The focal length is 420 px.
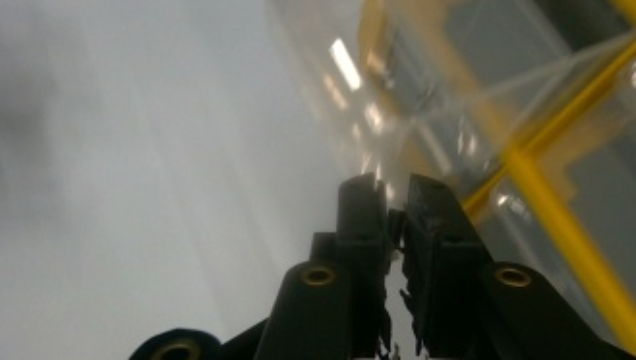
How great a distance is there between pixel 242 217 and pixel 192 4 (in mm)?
217

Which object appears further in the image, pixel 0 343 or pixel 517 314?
pixel 0 343

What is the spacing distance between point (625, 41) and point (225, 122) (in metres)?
0.28

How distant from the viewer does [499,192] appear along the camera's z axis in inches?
8.68

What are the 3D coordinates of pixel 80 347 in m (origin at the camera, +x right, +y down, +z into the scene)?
(-0.157, 0.111, 0.286)

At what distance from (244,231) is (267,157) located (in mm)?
62

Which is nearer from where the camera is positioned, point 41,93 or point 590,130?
point 590,130

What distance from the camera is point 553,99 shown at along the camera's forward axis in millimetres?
167

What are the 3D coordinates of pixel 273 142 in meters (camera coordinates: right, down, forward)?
(-0.035, -0.030, 0.346)

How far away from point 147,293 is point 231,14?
0.838ft

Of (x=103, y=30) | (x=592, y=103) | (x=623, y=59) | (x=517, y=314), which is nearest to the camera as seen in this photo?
(x=517, y=314)

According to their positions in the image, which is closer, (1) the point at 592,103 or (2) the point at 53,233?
(1) the point at 592,103

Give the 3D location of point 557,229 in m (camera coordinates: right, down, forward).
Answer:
(0.115, 0.024, 0.193)

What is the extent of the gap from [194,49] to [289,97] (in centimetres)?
9.8

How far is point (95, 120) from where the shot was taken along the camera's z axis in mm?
355

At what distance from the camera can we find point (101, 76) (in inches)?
14.66

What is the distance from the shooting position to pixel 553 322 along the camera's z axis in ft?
0.19

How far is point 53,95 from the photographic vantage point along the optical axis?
365 millimetres

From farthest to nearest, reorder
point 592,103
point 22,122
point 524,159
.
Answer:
point 22,122 → point 524,159 → point 592,103

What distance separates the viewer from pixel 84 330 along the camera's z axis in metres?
0.29

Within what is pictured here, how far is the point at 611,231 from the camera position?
17.7cm

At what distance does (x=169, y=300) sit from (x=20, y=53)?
259 millimetres

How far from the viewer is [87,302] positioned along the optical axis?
0.30 metres
